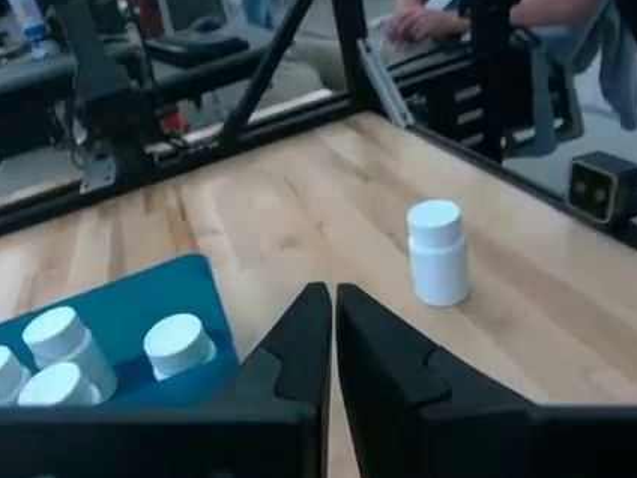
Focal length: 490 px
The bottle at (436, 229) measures 4.1 centimetres across.
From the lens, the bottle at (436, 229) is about 35.9 centimetres away.
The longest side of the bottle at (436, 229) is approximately 8.7 centimetres.
